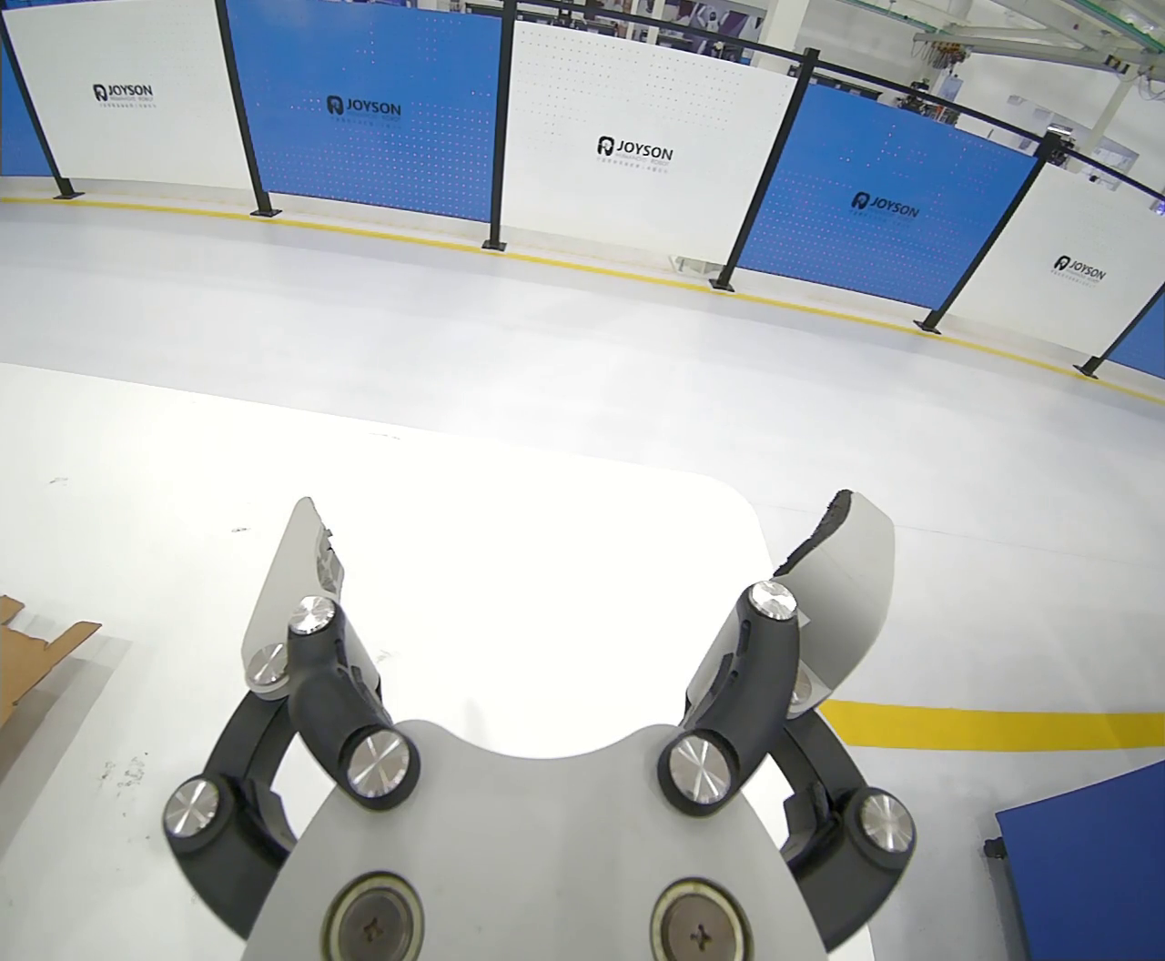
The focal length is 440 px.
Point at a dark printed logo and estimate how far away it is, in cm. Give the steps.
Location: (637, 155)
Endpoints: (597, 147), (670, 161)
Apparent span = √((670 - 597)² + (161 - 147)²) = 74 px
True span ≈ 37.8 cm
Distance from the camera = focal length · true span / apparent span = 440 · 37.8 / 74 = 224.8 cm
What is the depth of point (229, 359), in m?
1.532
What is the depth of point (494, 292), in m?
2.077
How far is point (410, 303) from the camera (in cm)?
191.5
